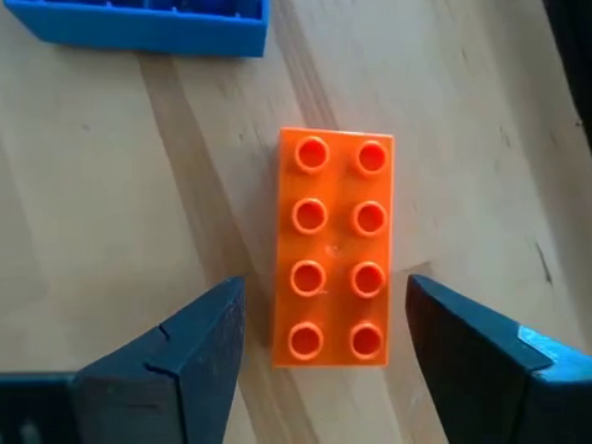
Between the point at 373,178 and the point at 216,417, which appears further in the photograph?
the point at 373,178

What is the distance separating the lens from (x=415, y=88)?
0.137 meters

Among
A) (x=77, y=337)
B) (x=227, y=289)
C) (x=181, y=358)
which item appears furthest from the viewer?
(x=77, y=337)

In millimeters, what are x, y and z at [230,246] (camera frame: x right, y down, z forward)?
(-21, 8, 125)

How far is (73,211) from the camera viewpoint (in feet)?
0.390

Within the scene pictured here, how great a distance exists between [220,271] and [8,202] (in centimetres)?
6.5

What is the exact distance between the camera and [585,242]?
0.471 feet

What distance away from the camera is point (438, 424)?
133 millimetres

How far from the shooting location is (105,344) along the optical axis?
119mm

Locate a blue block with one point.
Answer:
[137, 25]

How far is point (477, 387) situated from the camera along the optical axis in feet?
0.237

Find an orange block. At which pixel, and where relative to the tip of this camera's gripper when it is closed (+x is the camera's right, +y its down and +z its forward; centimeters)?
(337,247), offset (0.1, -1.2, -0.3)

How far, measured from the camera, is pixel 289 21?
131 millimetres

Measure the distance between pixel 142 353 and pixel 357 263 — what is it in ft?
0.198

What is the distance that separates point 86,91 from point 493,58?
13.7cm

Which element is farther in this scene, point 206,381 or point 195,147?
point 195,147

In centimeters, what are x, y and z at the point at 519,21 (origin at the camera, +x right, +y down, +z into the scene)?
(8.1, -7.2, 14.3)

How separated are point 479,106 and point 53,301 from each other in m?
0.152

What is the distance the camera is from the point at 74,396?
0.114 ft
